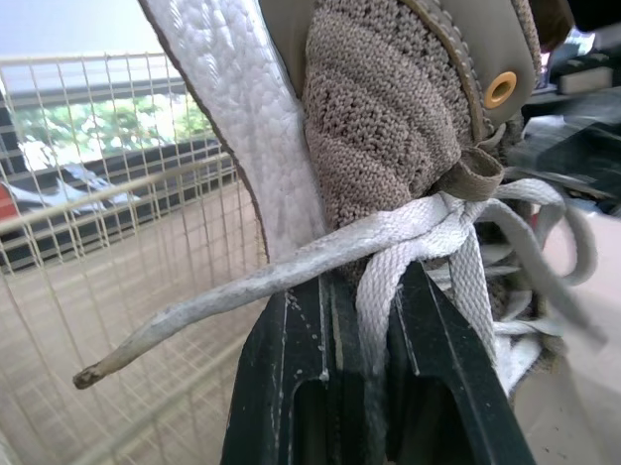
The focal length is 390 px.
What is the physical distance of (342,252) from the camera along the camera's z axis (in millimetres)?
69

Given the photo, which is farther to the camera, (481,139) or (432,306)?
(481,139)

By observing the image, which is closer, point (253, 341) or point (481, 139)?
point (253, 341)

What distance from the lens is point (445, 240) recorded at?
7.7cm

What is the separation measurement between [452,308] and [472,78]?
0.050 metres

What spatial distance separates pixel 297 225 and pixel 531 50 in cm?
6.9

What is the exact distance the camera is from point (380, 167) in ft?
0.250

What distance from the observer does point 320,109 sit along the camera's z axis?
79mm

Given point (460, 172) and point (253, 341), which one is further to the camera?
point (460, 172)

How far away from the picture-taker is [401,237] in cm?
7.2

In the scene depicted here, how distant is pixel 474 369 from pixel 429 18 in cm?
6.5

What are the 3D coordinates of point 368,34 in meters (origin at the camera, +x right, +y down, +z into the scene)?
(0.012, -0.040, 0.078)

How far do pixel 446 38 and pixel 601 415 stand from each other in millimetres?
315

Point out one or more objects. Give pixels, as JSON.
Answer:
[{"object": "lace", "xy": [389, 232]}]

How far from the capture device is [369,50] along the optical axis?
0.078 meters

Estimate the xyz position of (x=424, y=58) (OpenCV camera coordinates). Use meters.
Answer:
(0.023, -0.035, 0.078)

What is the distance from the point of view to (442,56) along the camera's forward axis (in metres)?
0.079

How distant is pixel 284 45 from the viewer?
0.088m
